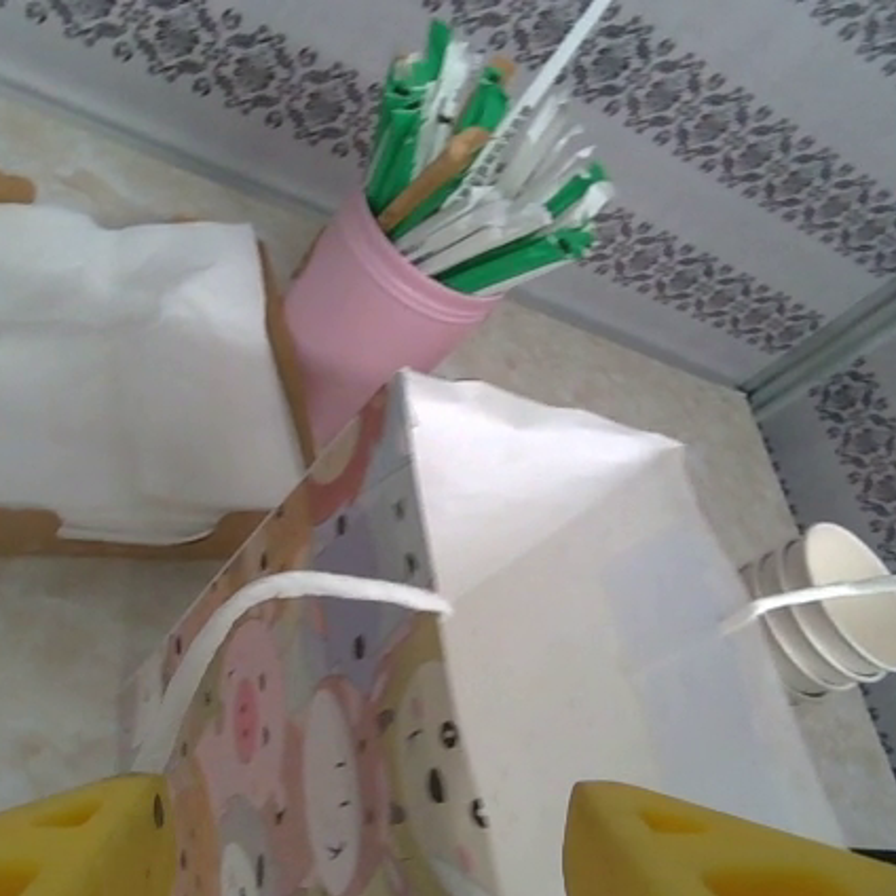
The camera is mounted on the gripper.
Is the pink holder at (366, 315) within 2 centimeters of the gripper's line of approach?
No.
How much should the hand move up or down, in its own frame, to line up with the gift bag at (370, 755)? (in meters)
Down 0.070 meters.
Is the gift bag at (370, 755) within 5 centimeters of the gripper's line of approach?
No.
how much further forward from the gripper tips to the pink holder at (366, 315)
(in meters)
0.407 meters.
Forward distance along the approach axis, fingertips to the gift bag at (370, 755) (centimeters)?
8.7 centimeters.
